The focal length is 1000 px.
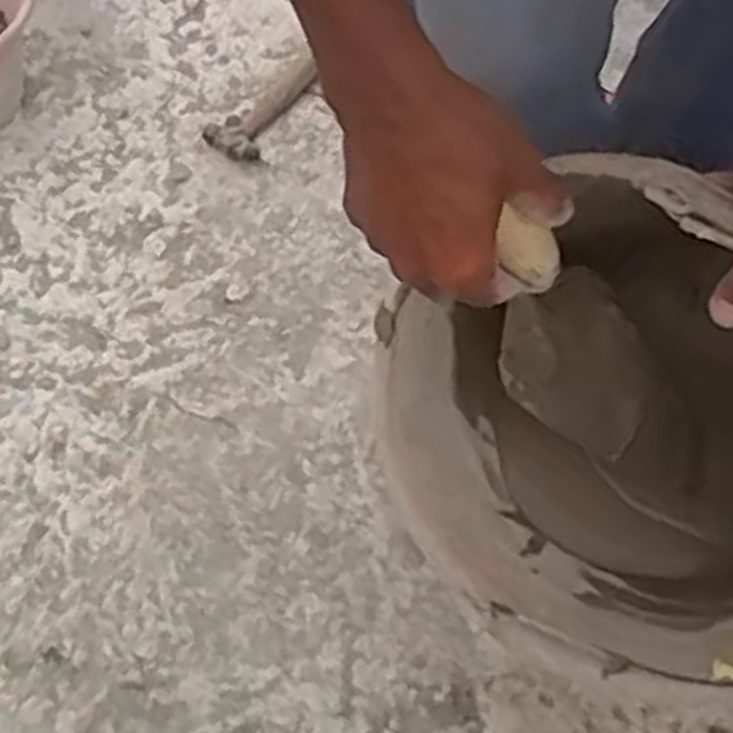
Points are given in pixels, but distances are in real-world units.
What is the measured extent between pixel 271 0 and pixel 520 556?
0.877 m

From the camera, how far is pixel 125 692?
2.833ft

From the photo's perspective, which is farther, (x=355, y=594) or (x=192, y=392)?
(x=192, y=392)

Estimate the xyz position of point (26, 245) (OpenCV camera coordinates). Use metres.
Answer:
(-0.381, -0.133, 1.073)

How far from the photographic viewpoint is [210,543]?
931 millimetres

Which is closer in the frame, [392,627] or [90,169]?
[392,627]

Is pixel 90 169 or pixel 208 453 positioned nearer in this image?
pixel 208 453

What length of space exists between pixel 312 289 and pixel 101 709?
44.5 cm

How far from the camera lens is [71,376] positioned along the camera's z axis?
0.998 metres

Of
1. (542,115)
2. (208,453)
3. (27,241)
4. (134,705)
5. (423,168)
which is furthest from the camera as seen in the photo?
(27,241)

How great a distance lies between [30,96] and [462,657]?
81.1 cm

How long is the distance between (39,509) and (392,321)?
0.469 m

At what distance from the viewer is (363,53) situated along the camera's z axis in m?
0.409

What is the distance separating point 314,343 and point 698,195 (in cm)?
58.5

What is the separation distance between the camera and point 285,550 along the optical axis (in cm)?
92.5

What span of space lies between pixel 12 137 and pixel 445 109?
0.869 m

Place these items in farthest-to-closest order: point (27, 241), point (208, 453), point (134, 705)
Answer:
point (27, 241) → point (208, 453) → point (134, 705)

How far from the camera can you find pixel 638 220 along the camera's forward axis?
713 millimetres

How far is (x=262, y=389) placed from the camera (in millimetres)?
1005

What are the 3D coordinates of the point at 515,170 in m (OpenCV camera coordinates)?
(0.069, -0.093, 0.472)

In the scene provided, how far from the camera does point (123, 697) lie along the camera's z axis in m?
0.861

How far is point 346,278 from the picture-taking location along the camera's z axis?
3.493ft

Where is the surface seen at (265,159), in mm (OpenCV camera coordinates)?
(-118, -241, 1134)
